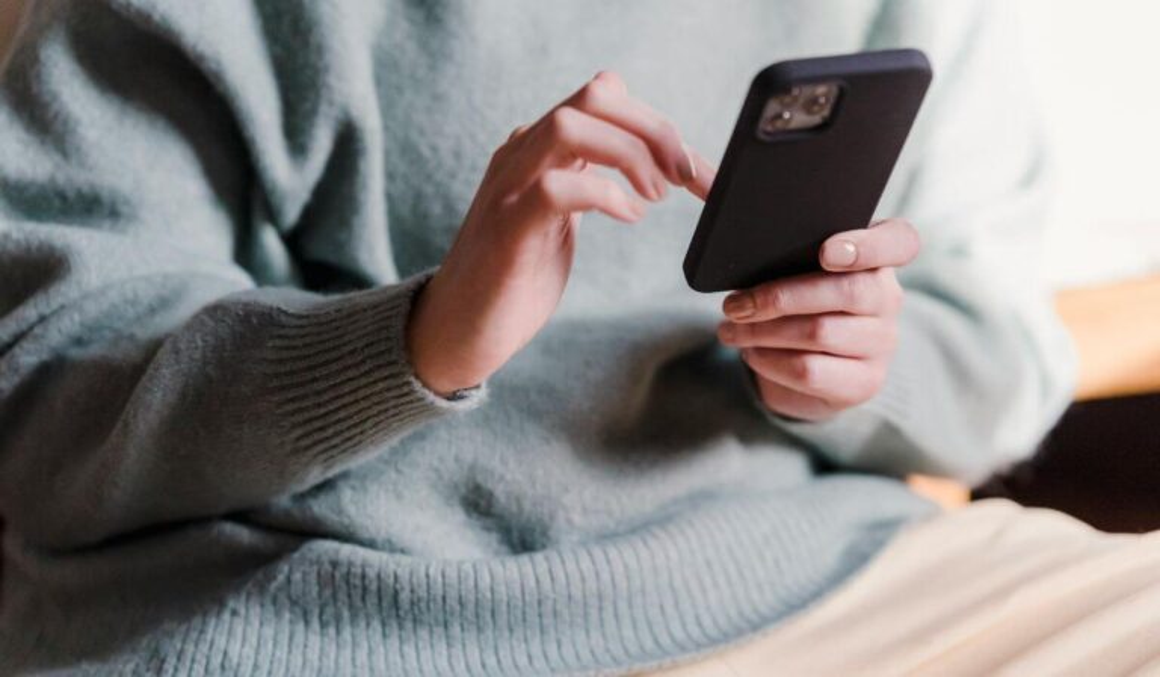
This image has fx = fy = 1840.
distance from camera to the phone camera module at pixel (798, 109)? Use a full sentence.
The distance between the lens and the phone camera module at pixel (798, 109) is 82.4 cm.
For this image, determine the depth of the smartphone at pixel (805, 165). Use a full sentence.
The smartphone at pixel (805, 165) appears at a camera distance of 86.1 cm.
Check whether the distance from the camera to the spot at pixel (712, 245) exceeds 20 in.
Yes.
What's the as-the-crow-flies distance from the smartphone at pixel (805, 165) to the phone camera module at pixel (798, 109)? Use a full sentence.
Measured in 3D, the distance from the smartphone at pixel (805, 165) to the phone camera module at pixel (798, 109) is 4.3 cm.
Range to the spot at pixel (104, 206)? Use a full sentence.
Along the camera's viewing axis, the spot at pixel (104, 206) is 98.8 cm out.
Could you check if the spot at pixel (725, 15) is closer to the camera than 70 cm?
No.
